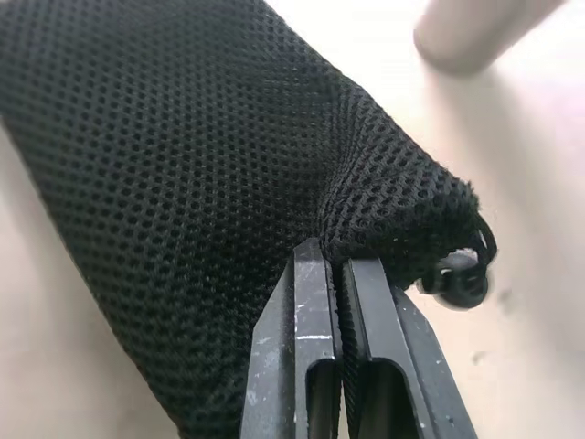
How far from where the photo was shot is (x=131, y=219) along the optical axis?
96mm

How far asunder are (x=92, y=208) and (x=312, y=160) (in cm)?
6.5

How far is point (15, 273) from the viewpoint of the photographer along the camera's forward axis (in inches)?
4.05

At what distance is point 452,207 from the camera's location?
8.1 cm

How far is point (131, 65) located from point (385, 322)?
0.11 m

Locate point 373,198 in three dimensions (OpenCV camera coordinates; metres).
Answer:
(0.019, -0.005, 0.084)

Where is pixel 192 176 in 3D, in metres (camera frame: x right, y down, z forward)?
(-0.029, -0.013, 0.105)

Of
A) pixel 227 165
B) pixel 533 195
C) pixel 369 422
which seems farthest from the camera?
pixel 533 195

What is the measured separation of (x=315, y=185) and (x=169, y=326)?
2.29 inches

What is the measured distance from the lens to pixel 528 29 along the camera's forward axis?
0.16m

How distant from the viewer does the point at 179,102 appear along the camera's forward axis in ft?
0.38

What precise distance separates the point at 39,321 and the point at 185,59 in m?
0.09

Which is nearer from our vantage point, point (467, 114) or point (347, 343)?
point (347, 343)

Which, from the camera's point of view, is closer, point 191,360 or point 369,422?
point 369,422

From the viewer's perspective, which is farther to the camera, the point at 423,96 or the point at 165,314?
the point at 423,96

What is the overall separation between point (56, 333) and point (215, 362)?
0.164 ft

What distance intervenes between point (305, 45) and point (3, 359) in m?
0.13

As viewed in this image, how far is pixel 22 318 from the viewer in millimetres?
98

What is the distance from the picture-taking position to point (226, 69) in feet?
0.40

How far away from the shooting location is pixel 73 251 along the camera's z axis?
9.7 centimetres

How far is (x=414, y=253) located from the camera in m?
0.08

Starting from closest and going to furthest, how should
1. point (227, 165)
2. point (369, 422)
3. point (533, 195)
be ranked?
point (369, 422) < point (227, 165) < point (533, 195)

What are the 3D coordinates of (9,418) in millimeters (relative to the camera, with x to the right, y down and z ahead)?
(-71, 49, 89)
